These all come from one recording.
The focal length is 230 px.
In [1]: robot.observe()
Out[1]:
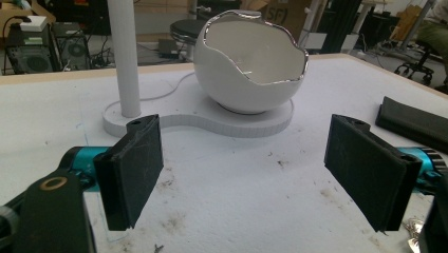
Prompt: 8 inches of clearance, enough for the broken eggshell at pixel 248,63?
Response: yes

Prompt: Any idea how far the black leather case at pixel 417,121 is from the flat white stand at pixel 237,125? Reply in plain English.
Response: Best guess: 11 inches.

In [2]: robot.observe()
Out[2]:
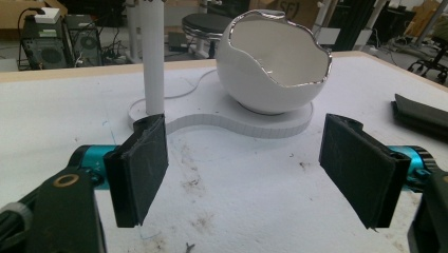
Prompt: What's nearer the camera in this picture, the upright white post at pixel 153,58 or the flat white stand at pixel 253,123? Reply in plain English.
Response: The nearer one is the upright white post.

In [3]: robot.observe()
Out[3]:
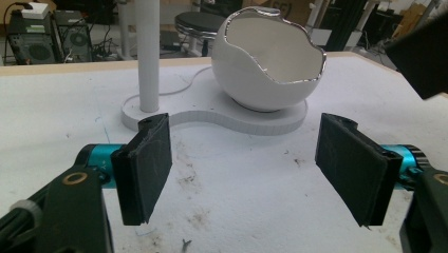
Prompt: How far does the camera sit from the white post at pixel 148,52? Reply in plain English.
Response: I'd estimate 8 inches.

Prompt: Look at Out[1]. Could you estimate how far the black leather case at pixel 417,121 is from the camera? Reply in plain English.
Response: That's 13 inches.

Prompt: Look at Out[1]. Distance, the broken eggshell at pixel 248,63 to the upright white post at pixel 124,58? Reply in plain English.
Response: ~7 inches

